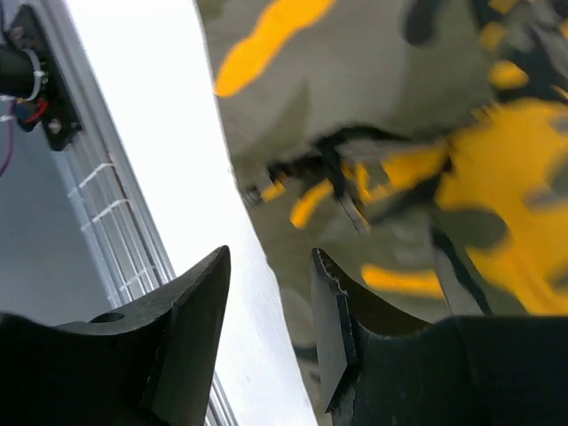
point x=442, y=111 range from camera - 21.3 cm
distance camera to point x=414, y=95 - 22.6 cm
point x=41, y=283 camera depth - 54.9 cm
camera-to-point x=77, y=295 distance - 50.1 cm
